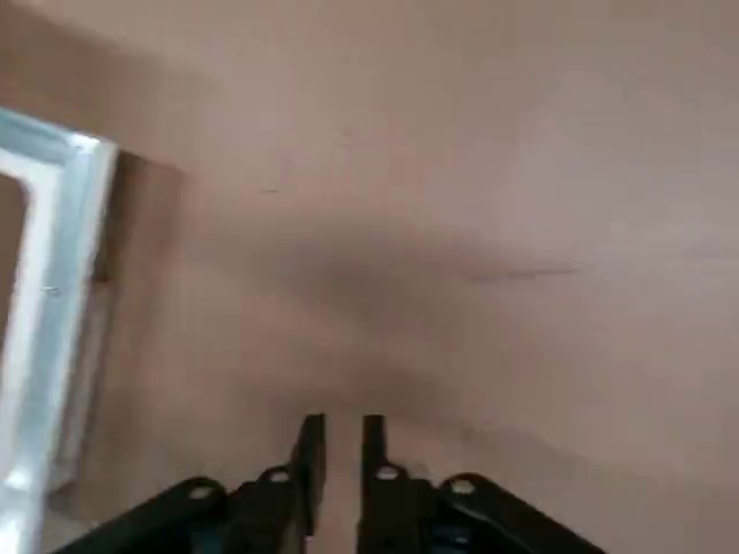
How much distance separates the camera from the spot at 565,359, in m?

0.203 m

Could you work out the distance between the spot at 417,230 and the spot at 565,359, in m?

0.091 m

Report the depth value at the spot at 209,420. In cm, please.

25.7 cm

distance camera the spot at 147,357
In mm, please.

267 mm

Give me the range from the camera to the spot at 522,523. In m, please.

0.089 m

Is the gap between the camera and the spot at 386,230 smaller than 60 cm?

yes

